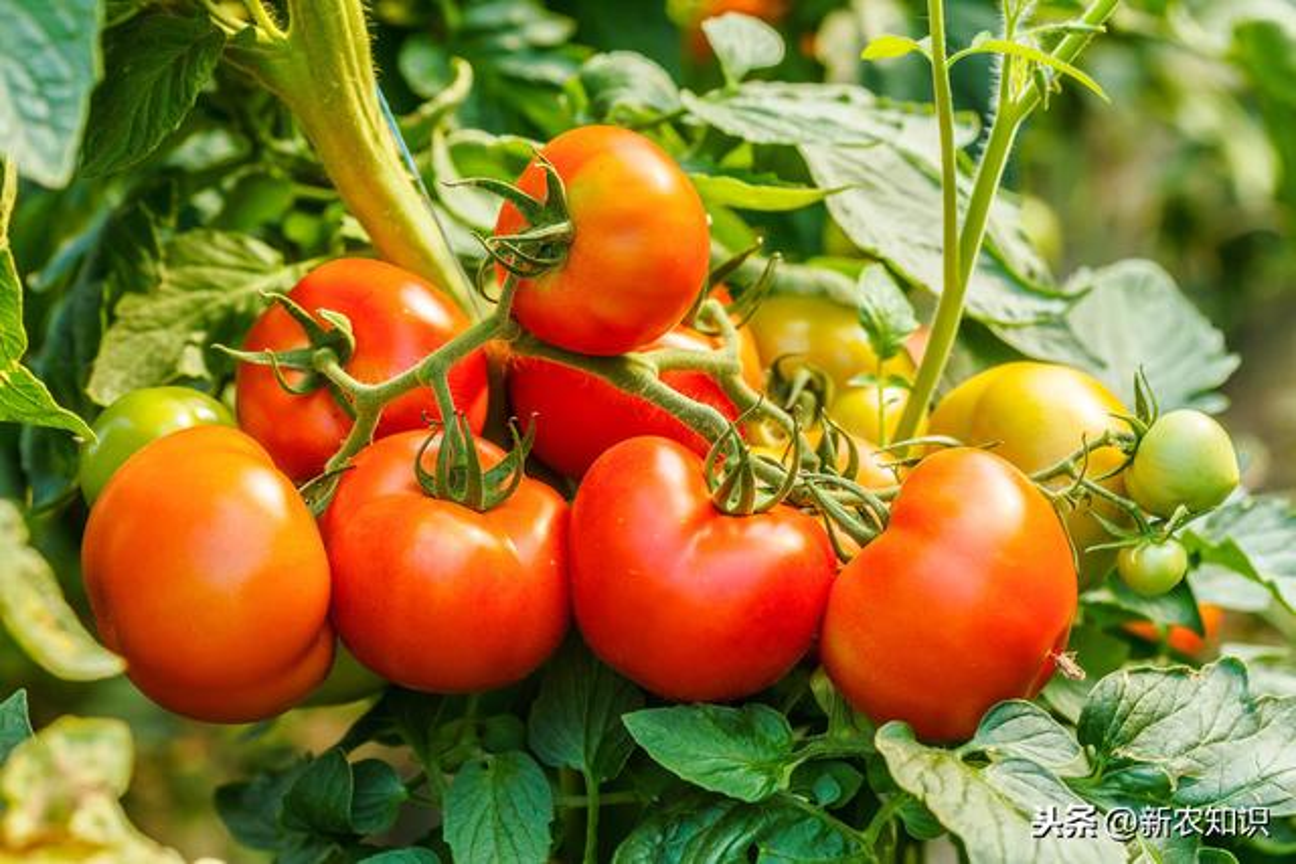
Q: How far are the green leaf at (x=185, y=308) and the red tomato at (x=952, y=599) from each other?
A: about 296 millimetres
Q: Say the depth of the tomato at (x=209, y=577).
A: about 610 millimetres
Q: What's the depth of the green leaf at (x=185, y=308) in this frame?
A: about 772 millimetres
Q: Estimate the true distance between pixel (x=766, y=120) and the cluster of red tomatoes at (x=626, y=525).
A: about 201 millimetres
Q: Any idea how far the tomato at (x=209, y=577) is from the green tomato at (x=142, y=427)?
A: about 93 millimetres
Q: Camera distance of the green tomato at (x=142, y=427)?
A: about 687 millimetres
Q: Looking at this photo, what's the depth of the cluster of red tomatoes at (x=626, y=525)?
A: about 628 millimetres
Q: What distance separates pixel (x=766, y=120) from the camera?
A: about 776 millimetres
